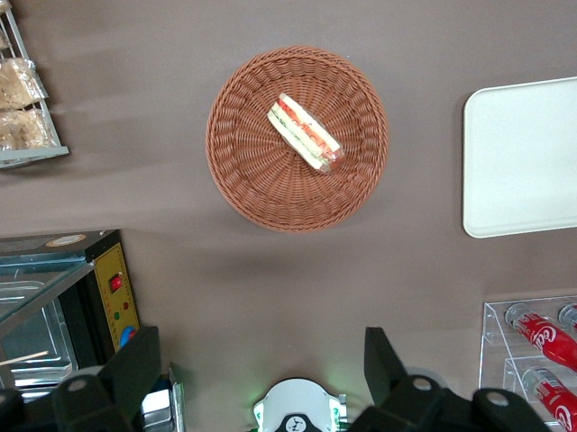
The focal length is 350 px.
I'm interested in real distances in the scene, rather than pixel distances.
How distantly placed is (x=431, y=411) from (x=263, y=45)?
1.943 ft

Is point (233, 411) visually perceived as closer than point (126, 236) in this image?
No

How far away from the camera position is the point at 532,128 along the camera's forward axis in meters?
0.60

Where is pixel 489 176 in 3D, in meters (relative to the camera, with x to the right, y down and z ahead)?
(0.357, -0.079, 0.626)

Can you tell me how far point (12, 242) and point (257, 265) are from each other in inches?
17.44

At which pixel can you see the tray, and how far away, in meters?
[522,161], 0.619 meters

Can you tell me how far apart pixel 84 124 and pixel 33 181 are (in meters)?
0.15

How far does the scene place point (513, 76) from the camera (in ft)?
1.91

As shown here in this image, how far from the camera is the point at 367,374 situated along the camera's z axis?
0.14 metres

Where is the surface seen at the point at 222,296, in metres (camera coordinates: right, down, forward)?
(-0.137, 0.151, 0.695)

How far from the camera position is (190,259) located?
67.4 centimetres

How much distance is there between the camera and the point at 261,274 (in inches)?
26.86

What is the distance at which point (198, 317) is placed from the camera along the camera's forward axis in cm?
70.8

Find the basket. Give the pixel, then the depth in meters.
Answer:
[242,171], 0.613 meters

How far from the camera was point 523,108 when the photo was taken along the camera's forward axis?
1.949ft

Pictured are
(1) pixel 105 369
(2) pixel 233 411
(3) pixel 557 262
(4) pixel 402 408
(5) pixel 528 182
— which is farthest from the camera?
(2) pixel 233 411

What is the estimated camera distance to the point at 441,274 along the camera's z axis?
2.236ft

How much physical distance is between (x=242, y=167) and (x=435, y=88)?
35.5 cm

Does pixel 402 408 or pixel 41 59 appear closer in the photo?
pixel 402 408
